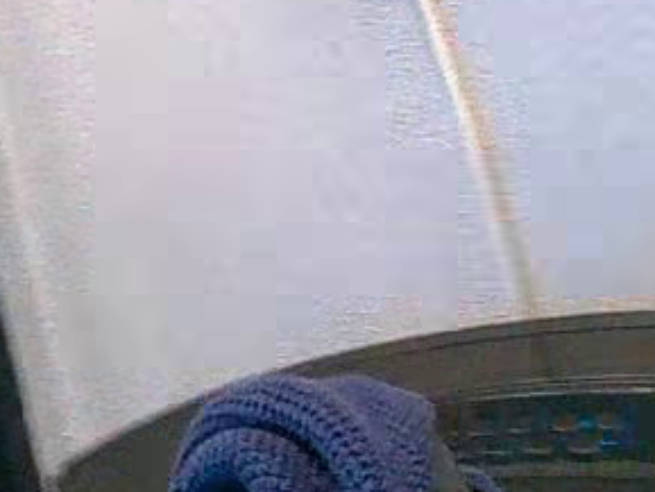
Straight-line distance, the surface at x=572, y=223 to the surface at x=239, y=255? ~18.6 centimeters
How much distance separates the camera from the surface at x=647, y=211? ~41.6 centimeters
depth of the surface at x=96, y=490 ~41.1 centimeters
What is the depth value of the surface at x=572, y=223? ~43.1 centimeters
Camera distance of the surface at x=386, y=23? ~46.6 centimeters
From where this photo was taken, how far away is the surface at x=239, y=255? ~52.2 centimeters
How far is the surface at x=393, y=357 from the surface at x=96, y=490? ~16.6 centimeters
What is the distance between the camera and the surface at x=393, y=357? ~33.9 centimeters
